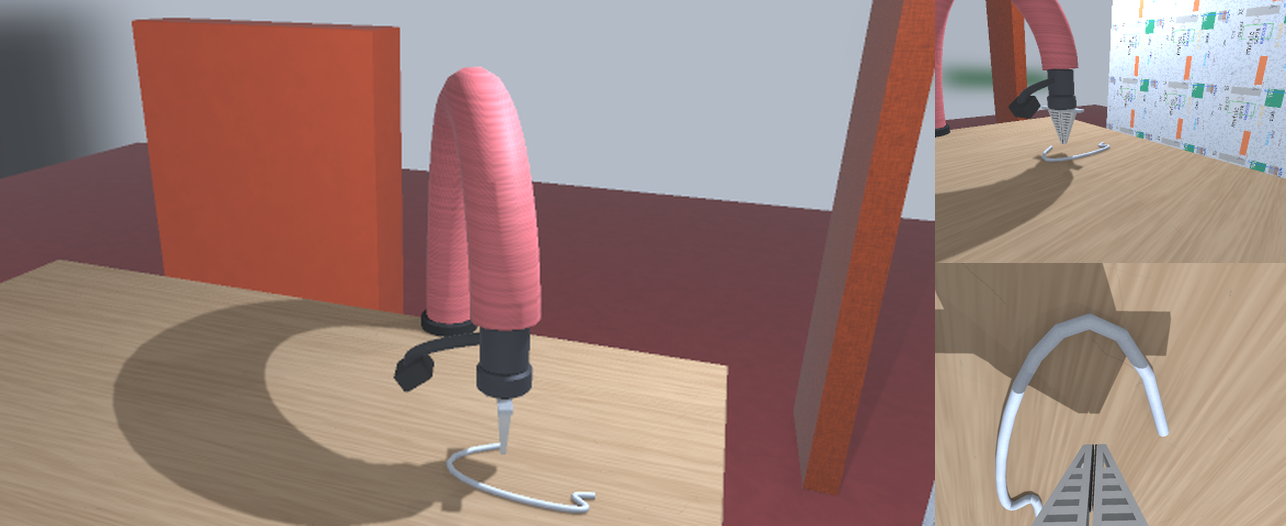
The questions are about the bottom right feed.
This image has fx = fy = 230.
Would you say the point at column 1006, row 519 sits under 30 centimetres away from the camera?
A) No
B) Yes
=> B
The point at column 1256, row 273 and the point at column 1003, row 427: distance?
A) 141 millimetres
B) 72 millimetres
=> A
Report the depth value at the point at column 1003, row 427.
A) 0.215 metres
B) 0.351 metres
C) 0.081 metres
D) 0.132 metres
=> D
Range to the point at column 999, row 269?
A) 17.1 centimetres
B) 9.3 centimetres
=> B
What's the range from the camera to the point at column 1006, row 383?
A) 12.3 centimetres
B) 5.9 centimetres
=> A
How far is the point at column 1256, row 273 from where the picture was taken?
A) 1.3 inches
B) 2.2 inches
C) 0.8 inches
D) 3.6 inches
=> D
